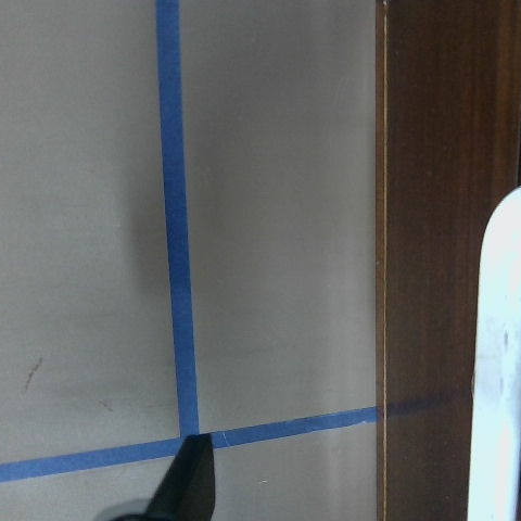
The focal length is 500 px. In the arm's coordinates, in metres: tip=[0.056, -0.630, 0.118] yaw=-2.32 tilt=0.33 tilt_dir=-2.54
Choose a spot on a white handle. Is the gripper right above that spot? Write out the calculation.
White handle: pixel (506, 359)
Where the gripper would land: (275, 328)
Offset right in the image ≈ 0.025 m
Offset up in the image ≈ 0.038 m, after correcting for the viewing angle (in raw pixels, the point is below the landing spot)
Image right, in the arm's axes = (cos(yaw), sin(yaw)) = (cos(-2.32), sin(-2.32)) = (-0.681, -0.732)
Image up, in the arm's axes = (-sin(yaw), cos(yaw)) = (0.732, -0.681)
Move = offset right · image right + offset up · image up = 0.025 · (-0.681, -0.732) + 0.038 · (0.732, -0.681) = (0.011, -0.044) m
Goal = tip + move = (0.056, -0.630) + (0.011, -0.044) = (0.067, -0.674) m
Length of the move = √(0.011² + (-0.044)²) = 0.045 m
Lined up (within 0.02 m)? 0.045 ≥ 0.02, so no
